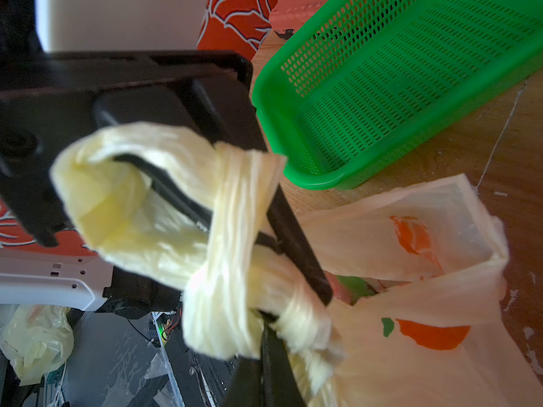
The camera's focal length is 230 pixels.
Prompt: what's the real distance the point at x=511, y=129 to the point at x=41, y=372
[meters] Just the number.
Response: 1.045

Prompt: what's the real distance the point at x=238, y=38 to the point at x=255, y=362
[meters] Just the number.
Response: 0.741

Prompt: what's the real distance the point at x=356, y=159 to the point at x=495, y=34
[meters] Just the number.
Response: 0.250

